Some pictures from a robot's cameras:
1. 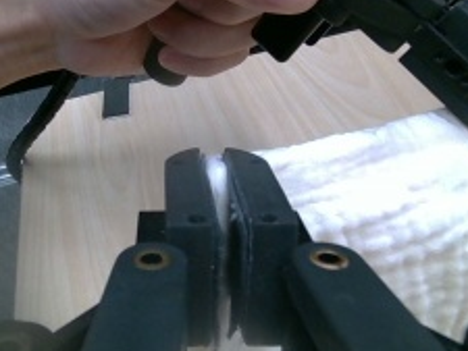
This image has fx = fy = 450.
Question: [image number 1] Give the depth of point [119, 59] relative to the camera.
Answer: 19.6 cm

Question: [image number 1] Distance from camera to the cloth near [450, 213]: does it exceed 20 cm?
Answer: No

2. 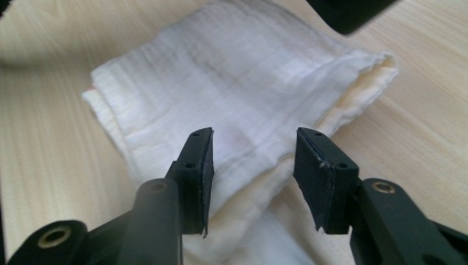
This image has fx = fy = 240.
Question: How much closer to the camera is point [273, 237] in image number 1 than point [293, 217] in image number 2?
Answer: 4.0 cm

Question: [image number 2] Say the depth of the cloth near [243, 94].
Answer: 13.9 cm

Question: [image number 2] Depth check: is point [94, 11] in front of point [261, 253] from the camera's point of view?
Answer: No

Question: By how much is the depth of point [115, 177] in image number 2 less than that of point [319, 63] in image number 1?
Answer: 21.8 cm

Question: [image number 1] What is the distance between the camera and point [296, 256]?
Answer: 7.4 cm

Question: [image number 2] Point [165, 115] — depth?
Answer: 14.2 cm

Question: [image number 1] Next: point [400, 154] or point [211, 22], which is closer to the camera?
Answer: Point [400, 154]

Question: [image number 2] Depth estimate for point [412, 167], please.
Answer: 12.3 cm

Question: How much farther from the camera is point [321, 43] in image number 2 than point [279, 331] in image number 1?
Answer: 6.9 cm

